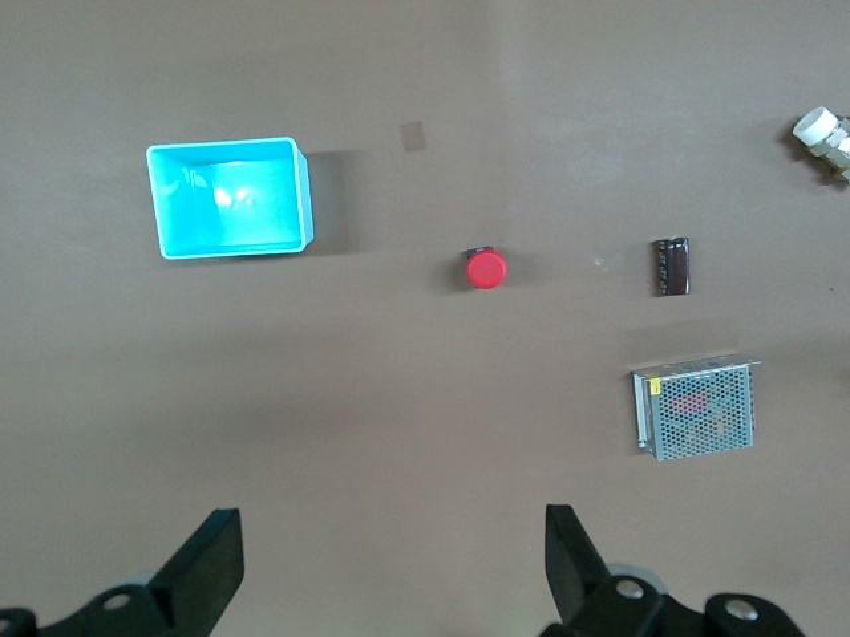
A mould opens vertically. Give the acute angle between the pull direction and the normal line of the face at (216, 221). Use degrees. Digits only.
5
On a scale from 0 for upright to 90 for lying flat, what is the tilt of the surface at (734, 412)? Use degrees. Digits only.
88
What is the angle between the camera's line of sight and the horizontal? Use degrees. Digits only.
80
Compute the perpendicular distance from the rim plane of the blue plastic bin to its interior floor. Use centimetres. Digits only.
6.9
